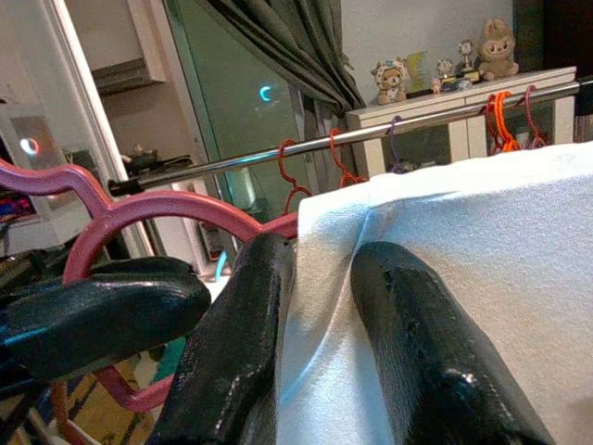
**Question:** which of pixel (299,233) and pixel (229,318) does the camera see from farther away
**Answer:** Pixel (299,233)

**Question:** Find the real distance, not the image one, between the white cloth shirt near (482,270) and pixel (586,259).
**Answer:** 2.6 cm

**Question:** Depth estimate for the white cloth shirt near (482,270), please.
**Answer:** 9.9 cm

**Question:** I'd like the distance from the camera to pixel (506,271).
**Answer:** 9.8 cm

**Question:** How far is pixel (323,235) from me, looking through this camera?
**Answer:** 10.0 cm

